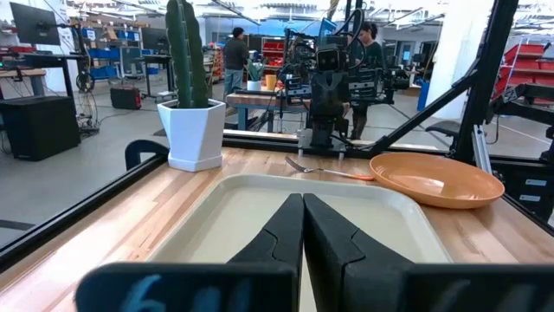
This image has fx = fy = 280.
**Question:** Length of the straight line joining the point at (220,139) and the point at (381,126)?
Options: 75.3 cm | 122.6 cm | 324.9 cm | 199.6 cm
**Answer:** 324.9 cm

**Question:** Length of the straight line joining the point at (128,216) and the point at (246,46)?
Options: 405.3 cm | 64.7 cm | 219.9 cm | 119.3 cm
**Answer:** 405.3 cm

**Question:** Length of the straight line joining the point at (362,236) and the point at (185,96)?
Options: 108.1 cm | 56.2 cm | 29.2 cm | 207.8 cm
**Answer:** 56.2 cm

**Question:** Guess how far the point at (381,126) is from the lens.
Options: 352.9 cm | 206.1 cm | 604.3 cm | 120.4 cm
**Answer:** 352.9 cm

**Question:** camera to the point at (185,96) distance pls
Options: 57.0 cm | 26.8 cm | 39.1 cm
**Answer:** 57.0 cm

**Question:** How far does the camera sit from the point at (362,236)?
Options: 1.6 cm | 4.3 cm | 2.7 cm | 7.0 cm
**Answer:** 7.0 cm

